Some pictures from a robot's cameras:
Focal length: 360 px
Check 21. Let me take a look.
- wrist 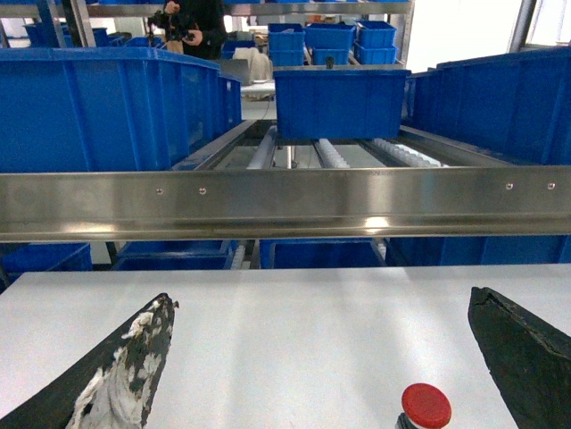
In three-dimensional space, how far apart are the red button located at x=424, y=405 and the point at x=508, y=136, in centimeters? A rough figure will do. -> 51 cm
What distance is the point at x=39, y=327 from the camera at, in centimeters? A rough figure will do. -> 46 cm
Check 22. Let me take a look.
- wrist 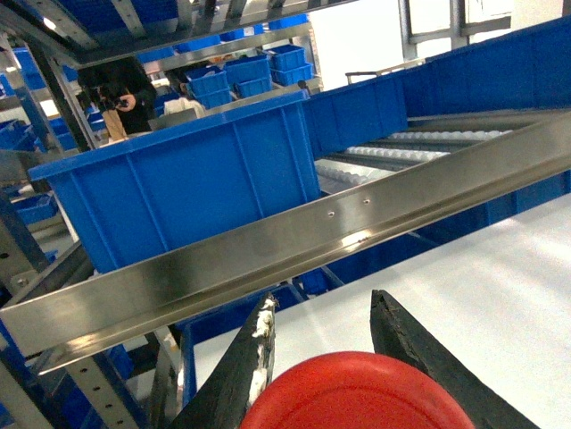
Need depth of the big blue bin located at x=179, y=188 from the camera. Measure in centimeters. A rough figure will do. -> 45 cm
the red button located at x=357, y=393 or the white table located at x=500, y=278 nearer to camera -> the red button
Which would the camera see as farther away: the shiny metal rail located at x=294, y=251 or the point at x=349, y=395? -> the shiny metal rail located at x=294, y=251
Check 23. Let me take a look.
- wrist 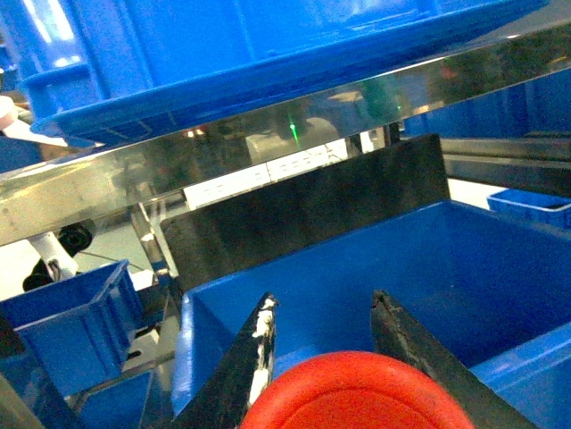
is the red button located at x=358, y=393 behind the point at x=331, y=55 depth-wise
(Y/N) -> N
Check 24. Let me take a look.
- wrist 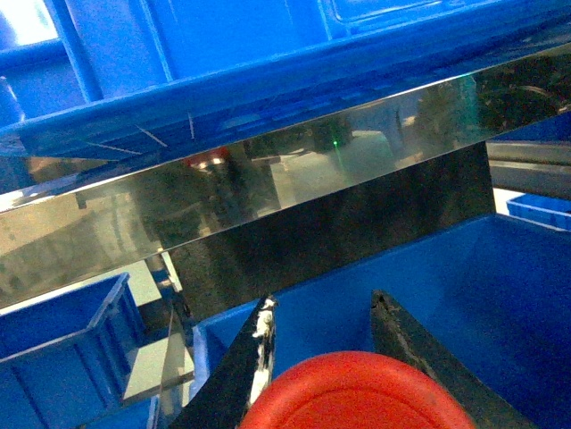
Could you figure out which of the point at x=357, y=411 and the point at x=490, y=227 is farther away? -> the point at x=490, y=227
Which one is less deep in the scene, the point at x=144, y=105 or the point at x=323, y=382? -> the point at x=323, y=382
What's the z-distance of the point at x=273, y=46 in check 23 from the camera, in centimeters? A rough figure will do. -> 22 cm
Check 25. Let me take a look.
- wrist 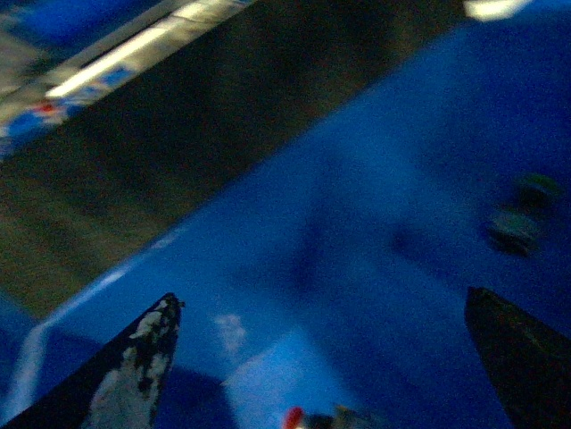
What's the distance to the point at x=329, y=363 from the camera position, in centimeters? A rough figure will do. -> 32 cm
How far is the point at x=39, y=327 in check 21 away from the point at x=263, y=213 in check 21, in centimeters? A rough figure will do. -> 33 cm
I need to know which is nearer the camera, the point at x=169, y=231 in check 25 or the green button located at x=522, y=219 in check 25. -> the point at x=169, y=231 in check 25
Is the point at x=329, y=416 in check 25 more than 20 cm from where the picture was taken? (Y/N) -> Y
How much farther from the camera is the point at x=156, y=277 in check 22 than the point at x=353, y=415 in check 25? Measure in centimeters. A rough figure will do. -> 20 cm
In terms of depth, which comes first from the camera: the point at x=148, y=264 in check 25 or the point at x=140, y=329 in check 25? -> the point at x=140, y=329 in check 25
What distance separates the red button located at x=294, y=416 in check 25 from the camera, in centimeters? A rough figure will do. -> 27 cm
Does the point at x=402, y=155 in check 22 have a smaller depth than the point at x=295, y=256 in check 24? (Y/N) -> N
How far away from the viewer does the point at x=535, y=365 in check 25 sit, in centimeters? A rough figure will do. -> 7 cm
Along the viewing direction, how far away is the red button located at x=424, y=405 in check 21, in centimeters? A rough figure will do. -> 28 cm
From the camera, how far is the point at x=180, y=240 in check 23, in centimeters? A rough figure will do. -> 52 cm
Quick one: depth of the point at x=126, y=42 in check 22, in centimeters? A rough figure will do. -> 104 cm
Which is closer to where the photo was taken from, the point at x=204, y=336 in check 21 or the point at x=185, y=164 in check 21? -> the point at x=204, y=336 in check 21
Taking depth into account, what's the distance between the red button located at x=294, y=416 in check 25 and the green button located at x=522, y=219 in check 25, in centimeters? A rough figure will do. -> 25 cm
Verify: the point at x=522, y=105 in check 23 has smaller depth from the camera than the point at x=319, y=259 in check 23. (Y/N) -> N
